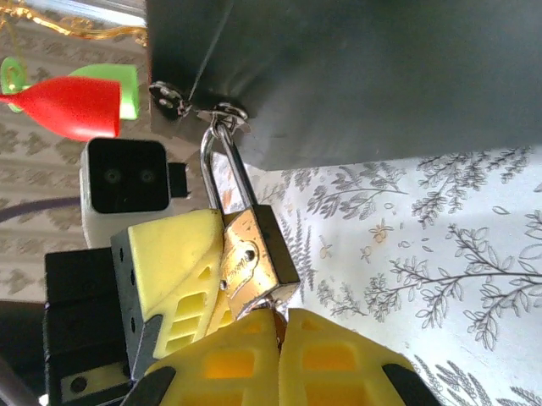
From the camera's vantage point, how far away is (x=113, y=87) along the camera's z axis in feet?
1.342

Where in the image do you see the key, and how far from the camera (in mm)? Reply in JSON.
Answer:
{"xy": [269, 302], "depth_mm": 94}

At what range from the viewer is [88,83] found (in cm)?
40.1

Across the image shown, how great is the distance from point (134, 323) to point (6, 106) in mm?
784

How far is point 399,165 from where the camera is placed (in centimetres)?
17.2

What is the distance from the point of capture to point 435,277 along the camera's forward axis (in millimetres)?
144

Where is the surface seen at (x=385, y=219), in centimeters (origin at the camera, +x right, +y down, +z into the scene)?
(6.1, 0.9, 17.9)

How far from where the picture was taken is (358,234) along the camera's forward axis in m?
0.200

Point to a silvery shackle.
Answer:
[206,173]

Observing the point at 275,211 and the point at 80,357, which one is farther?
the point at 275,211

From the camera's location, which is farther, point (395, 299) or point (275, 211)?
point (275, 211)

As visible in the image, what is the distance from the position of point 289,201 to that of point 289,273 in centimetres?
21.9

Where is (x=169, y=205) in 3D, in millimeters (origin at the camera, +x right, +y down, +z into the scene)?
(-60, 1, 191)

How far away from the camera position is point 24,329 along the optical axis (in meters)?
0.183

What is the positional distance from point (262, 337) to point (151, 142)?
149mm

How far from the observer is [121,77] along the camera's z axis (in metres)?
0.518

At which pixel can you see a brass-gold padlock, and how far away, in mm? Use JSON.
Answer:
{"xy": [254, 258], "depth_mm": 94}

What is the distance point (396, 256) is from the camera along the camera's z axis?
16.8 centimetres

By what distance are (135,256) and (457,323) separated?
0.414 feet

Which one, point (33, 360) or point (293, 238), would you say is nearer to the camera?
point (33, 360)
